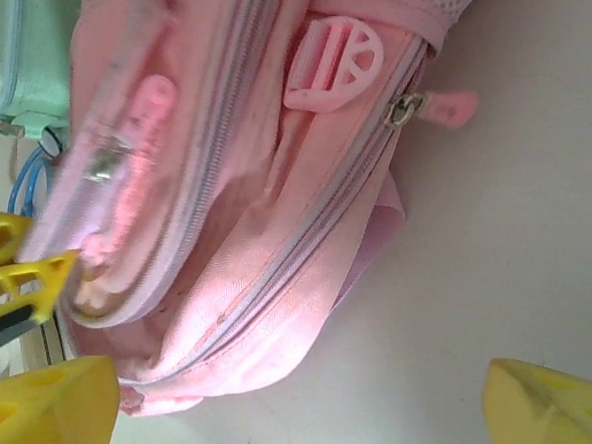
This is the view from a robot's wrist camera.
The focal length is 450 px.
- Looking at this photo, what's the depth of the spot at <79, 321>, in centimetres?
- Around 21.1 cm
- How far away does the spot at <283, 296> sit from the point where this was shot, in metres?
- Around 0.191 m
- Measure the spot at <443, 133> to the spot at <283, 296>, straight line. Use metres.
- Around 0.102 m
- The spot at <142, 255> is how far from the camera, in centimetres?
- Around 18.7 cm
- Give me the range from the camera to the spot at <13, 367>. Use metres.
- Around 0.630 m
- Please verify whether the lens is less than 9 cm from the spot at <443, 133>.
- No
